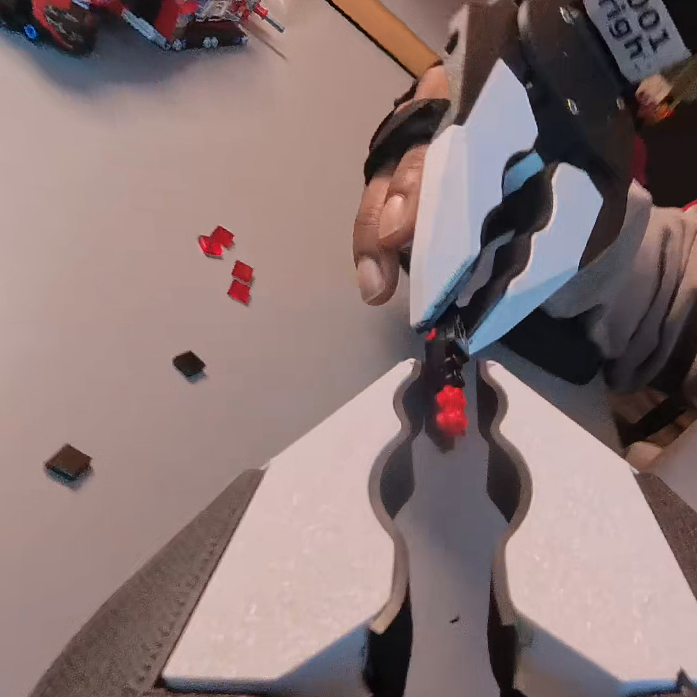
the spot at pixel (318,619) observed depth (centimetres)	6.9
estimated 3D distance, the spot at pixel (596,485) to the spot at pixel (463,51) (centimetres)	15.5
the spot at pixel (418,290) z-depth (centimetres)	16.4
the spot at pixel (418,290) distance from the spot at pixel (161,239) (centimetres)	13.3
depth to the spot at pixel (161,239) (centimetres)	25.5
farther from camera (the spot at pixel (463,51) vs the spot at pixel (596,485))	spot at pixel (463,51)
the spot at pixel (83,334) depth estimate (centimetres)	20.3
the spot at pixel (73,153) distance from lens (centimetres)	26.3
